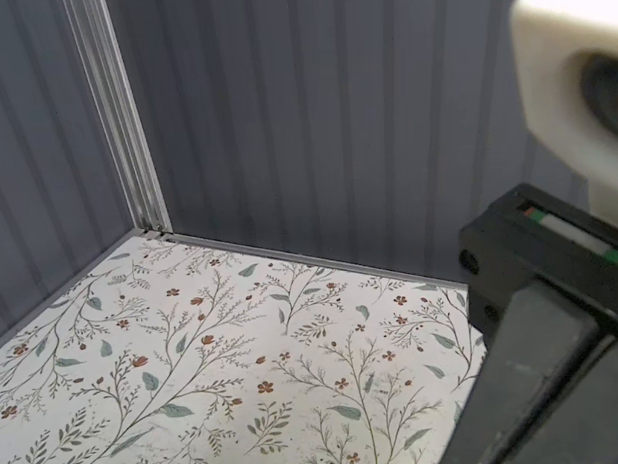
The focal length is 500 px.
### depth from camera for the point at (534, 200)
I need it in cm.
13.6

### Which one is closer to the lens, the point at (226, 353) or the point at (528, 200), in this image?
point at (528, 200)

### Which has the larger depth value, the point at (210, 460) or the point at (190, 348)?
point at (190, 348)

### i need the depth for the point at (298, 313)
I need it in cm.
61.0

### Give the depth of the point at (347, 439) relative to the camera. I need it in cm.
44.9

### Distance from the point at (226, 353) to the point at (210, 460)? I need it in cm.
13.4

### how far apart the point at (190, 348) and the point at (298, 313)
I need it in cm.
13.0

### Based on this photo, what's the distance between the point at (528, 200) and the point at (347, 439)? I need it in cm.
36.6

